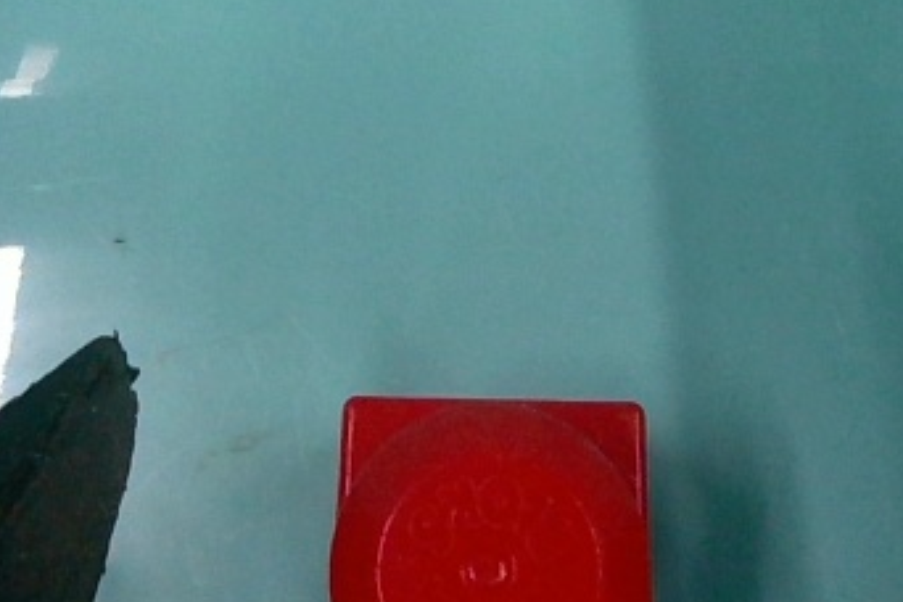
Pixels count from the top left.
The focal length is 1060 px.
### distance left right from fingers to the red block seen at (489, 566), in inches?
0.3 inches left

### End effector frame, image vertical: up or down toward the red block seen at (489, 566)?
Down

